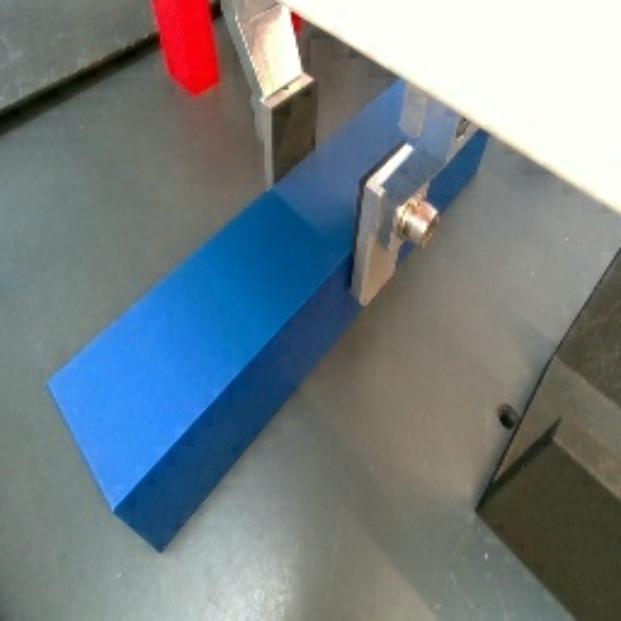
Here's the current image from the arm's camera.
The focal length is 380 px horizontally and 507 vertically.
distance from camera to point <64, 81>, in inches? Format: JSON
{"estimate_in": 9.0}
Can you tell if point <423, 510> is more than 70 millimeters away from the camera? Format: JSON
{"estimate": true}
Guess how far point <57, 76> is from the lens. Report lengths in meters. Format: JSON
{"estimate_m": 0.223}
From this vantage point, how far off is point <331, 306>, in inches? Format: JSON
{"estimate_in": 5.9}
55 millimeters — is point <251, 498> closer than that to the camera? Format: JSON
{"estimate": false}
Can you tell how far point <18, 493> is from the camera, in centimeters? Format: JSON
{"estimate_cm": 12.6}
